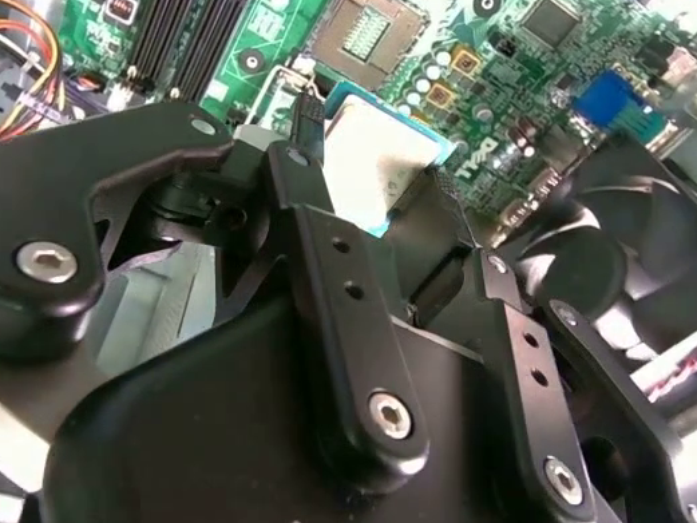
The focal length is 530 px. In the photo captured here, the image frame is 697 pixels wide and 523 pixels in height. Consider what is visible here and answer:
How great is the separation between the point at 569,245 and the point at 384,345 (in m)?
0.157

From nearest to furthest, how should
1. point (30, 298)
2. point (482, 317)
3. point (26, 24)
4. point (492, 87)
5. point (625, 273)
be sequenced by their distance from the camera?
point (30, 298)
point (482, 317)
point (625, 273)
point (26, 24)
point (492, 87)

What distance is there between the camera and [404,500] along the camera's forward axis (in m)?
0.067

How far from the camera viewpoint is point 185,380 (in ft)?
0.211

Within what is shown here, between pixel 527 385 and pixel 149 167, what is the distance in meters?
0.074

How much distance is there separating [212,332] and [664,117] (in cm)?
23.2

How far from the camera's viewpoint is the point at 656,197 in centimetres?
19.1

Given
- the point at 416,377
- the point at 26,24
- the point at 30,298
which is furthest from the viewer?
the point at 26,24

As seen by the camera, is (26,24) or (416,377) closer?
(416,377)

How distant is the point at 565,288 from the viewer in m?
0.203

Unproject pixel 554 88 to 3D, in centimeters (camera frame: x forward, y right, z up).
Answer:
(25.2, 9.8, 8.2)

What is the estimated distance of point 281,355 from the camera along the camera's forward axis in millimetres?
75

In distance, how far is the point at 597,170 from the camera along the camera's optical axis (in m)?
0.215

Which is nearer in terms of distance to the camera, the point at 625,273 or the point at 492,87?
the point at 625,273

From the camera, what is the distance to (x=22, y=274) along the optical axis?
61 millimetres

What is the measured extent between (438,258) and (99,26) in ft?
0.619

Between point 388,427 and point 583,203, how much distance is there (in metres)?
0.186

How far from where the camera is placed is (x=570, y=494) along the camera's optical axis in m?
0.074

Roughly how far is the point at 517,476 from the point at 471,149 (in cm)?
22.0

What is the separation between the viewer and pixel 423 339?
95 millimetres

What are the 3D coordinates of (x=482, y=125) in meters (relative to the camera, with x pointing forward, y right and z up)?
(0.263, 0.066, 0.068)

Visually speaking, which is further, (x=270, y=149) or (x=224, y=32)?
(x=224, y=32)

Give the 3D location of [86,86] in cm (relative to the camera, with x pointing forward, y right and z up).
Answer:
(23.1, -11.8, 7.9)
